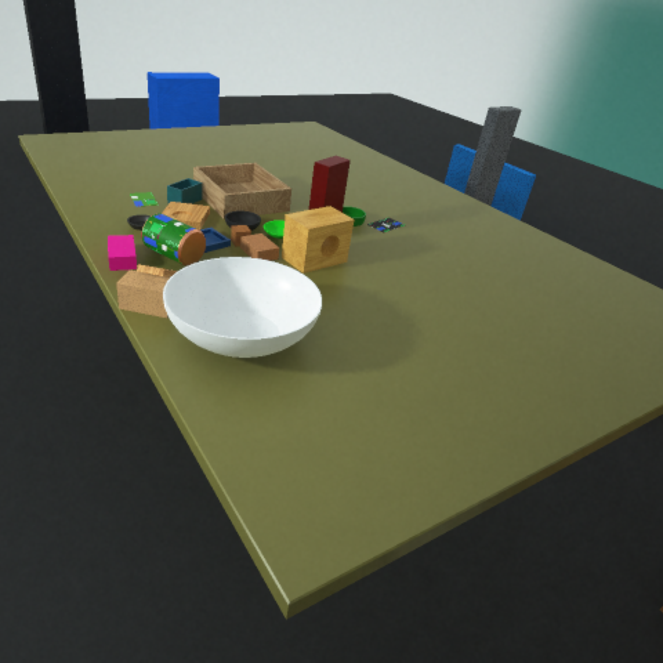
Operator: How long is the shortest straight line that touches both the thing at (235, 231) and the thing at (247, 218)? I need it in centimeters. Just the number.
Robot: 1.3
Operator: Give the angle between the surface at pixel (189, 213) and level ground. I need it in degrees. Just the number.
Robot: 6
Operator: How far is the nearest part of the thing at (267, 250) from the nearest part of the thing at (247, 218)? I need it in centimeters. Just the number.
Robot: 4.7
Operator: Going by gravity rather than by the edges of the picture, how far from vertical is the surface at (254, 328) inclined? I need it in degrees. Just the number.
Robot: 90
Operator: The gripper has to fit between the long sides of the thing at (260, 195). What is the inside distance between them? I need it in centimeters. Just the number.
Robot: 15.8
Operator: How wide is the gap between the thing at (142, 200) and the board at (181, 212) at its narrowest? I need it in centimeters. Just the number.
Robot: 3.6
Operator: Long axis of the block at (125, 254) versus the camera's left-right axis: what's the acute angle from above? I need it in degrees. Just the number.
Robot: 70
